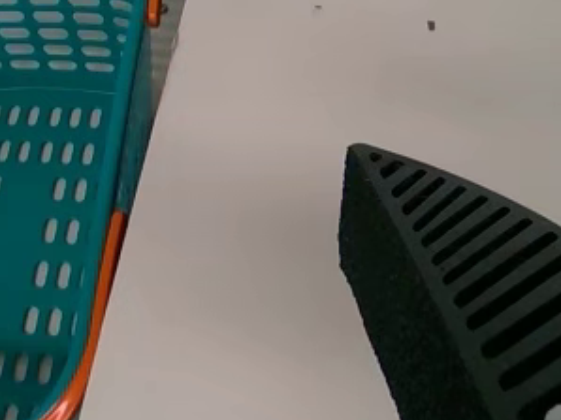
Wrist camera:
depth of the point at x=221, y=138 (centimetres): 34.9
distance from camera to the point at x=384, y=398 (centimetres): 29.7
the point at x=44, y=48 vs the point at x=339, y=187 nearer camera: point at x=339, y=187
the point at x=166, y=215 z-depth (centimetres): 33.0
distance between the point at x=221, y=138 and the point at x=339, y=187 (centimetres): 6.0
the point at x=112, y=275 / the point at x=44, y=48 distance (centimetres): 33.4
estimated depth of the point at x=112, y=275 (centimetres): 33.7
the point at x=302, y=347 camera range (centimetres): 30.5
